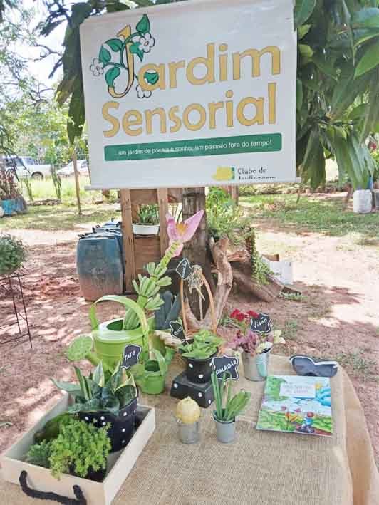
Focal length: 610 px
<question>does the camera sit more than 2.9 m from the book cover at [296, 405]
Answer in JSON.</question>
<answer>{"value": false}</answer>
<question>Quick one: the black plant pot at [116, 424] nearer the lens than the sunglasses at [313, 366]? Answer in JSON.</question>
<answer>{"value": true}</answer>
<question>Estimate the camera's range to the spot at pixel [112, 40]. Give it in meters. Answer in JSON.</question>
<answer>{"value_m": 1.92}</answer>
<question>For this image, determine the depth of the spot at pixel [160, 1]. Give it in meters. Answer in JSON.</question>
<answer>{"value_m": 1.91}</answer>
